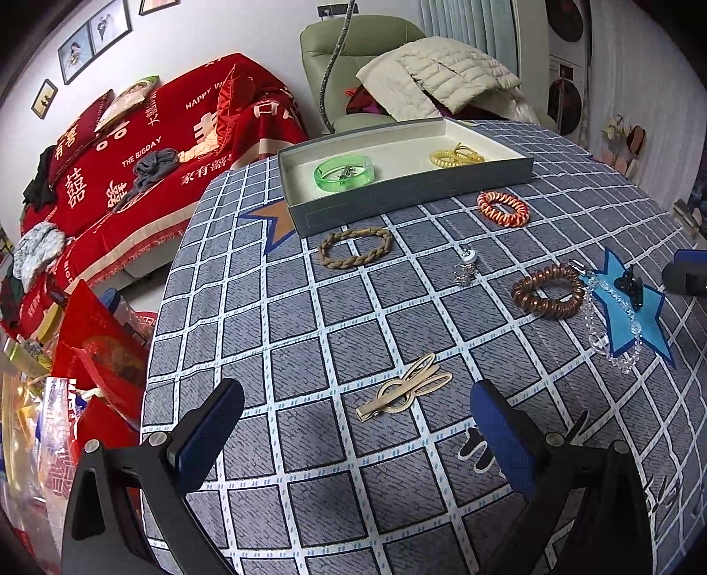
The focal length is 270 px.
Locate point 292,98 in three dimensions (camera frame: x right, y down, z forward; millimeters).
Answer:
(-365, -1156, 1198)

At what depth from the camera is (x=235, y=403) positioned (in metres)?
0.097

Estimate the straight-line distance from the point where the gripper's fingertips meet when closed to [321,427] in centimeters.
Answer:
3.7

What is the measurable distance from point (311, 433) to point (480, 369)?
10.0 centimetres

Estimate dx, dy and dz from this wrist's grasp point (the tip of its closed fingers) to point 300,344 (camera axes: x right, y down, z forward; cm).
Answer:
(-3.6, -0.8, 4.0)

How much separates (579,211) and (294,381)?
33.4 centimetres

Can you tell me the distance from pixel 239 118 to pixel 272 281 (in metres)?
0.878

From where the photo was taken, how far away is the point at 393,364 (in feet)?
0.500

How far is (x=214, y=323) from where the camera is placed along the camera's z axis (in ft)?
0.635

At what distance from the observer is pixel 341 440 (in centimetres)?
12.8

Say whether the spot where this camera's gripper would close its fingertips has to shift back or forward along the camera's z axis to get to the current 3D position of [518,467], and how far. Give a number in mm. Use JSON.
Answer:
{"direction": "back", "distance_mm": 70}

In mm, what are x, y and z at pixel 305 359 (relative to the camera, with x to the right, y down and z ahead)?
(-31, 35, 163)

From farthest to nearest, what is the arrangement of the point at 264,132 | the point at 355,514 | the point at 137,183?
the point at 137,183, the point at 264,132, the point at 355,514

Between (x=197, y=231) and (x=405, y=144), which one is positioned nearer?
(x=197, y=231)

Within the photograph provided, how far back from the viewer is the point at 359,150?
1.234ft

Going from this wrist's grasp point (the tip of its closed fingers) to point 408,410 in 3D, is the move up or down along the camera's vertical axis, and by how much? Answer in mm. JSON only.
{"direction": "down", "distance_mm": 22}

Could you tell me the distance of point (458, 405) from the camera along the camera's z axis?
0.428 feet

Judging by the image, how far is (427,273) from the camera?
7.60 inches

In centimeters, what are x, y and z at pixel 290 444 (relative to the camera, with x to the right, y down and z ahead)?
(-3.5, 7.6, 12.9)

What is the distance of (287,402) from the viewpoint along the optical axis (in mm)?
146

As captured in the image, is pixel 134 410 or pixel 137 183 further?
pixel 137 183

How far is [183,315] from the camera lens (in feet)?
0.680

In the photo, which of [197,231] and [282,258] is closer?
[282,258]

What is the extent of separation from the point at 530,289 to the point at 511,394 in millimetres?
78

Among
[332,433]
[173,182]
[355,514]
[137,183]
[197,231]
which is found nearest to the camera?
[355,514]

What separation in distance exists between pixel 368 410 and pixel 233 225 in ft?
0.850

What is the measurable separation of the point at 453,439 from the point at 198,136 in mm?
1616
